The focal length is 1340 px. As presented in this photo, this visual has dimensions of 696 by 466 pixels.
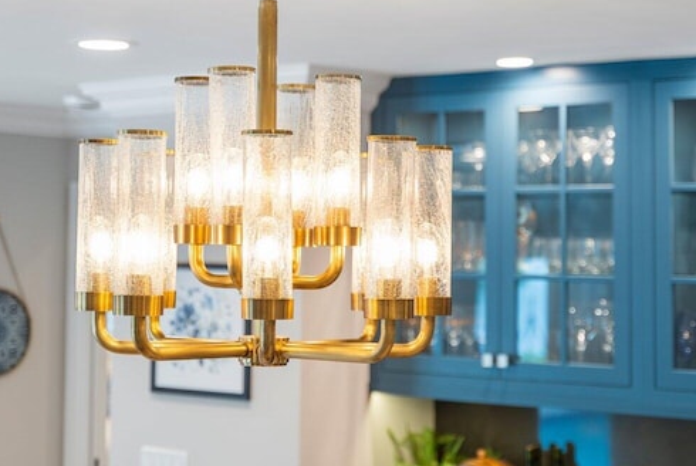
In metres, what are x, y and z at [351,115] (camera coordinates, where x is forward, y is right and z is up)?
(2.34, 0.01, 0.20)

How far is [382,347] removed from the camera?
2200mm

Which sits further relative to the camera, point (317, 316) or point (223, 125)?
point (317, 316)

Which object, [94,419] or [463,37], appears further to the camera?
[94,419]

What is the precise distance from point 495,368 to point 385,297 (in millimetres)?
2175

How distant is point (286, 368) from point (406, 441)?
0.66 m

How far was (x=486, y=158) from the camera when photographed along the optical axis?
14.2 ft

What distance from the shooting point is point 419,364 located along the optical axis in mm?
4505

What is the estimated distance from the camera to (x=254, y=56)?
3995mm

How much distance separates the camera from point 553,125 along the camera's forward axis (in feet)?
13.9

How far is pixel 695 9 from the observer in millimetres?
3205

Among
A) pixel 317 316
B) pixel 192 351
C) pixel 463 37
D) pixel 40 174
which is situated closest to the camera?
pixel 192 351

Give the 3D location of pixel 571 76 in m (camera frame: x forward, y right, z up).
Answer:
(4.16, 0.70, 0.49)

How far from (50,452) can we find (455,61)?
2.62 meters

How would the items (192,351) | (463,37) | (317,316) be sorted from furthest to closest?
(317,316) > (463,37) > (192,351)

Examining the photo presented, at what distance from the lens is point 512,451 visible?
479 cm

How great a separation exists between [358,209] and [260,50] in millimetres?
345

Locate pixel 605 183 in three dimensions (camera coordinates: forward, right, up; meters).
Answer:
(4.12, 0.80, 0.15)

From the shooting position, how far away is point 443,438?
4.79 meters

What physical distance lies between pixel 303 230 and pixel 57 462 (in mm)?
3636

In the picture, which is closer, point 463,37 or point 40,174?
point 463,37

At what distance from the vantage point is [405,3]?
3.14m

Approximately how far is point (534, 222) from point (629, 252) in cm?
35
